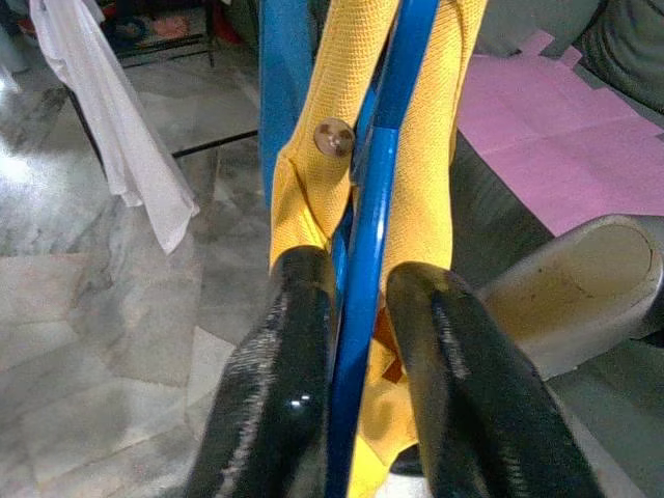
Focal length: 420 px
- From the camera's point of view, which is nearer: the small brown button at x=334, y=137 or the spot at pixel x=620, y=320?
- The small brown button at x=334, y=137.
